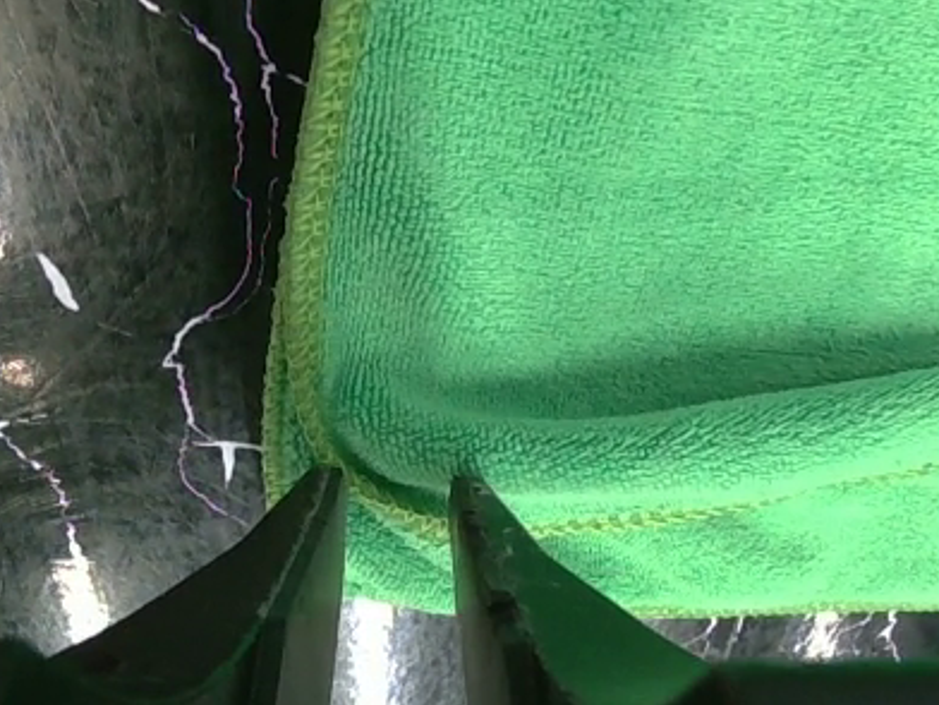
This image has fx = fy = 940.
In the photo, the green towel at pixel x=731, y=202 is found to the right of the gripper.
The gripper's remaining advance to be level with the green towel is 0.03 m.
